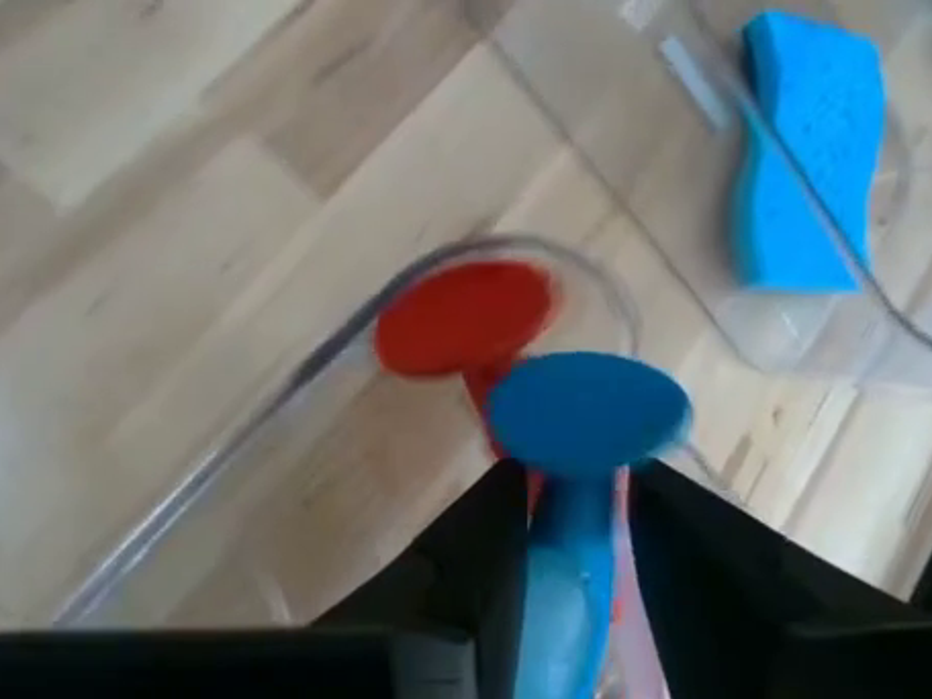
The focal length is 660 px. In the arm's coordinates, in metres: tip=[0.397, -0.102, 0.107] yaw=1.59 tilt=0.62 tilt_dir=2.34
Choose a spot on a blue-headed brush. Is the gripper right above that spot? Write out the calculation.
Blue-headed brush: at (577, 417)
Going straight down, the gripper lands at: (391, 442)
Offset right in the picture ≈ -0.010 m (measured parallel to the ground, though from here the point appears right of the landing spot)
Offset up in the picture ≈ 0.010 m
Picture right, in the arm's axes = (cos(yaw), sin(yaw)) = (cos(1.59), sin(1.59)) = (-0.019, 1.000)
Picture up, in the arm's axes = (-sin(yaw), cos(yaw)) = (-1.000, -0.019)
Move = offset right × picture right + offset up × picture up = -0.010 × (-0.019, 1.000) + 0.010 × (-1.000, -0.019) = (-0.010, -0.010) m
Goal = tip + move = (0.397, -0.102) + (-0.010, -0.010) = (0.387, -0.112) m
Length of the move = √((-0.010)² + (-0.010)²) = 0.014 m
Lined up (within 0.02 m)? 0.014 < 0.02, so yes
